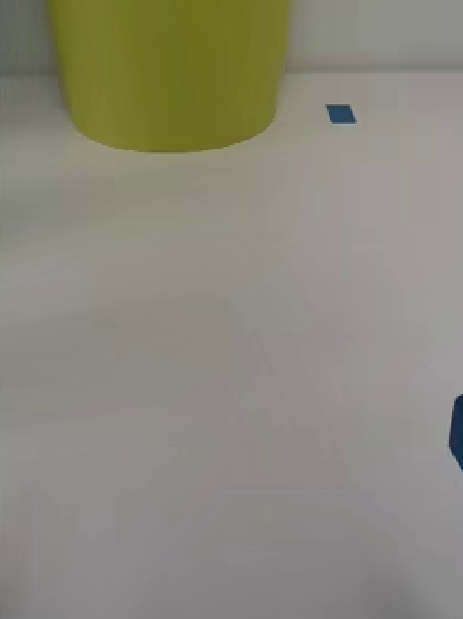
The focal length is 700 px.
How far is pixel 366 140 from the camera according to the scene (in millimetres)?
486

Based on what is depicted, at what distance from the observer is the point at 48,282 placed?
0.339m

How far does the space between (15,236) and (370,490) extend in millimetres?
231

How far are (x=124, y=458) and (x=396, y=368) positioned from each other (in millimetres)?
118

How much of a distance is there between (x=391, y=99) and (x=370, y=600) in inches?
17.00

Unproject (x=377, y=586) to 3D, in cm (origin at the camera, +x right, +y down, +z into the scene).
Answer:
(4.3, 8.2, 22.0)

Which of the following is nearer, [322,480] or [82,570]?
[82,570]

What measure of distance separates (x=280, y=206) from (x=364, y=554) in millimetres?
226

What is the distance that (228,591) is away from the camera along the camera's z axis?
21.7 centimetres

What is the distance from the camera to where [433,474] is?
0.254 metres

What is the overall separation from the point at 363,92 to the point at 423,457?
15.15 inches

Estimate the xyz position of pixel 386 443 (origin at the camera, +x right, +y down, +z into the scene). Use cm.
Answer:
(5.6, 4.8, 26.4)

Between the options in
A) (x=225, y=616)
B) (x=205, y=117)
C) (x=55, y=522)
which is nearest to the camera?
(x=225, y=616)

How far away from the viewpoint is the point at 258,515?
23.8 centimetres

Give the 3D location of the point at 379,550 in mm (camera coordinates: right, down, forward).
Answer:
(46, 75, 230)

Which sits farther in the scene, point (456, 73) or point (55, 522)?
point (456, 73)

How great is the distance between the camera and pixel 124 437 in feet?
0.861

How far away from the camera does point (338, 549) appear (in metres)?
0.230

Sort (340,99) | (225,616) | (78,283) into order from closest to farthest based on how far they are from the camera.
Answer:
(225,616), (78,283), (340,99)

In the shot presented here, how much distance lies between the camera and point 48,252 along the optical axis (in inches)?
14.22

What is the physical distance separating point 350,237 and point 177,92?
5.99 inches

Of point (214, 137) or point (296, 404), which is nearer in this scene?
point (296, 404)

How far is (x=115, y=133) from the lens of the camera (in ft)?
1.511
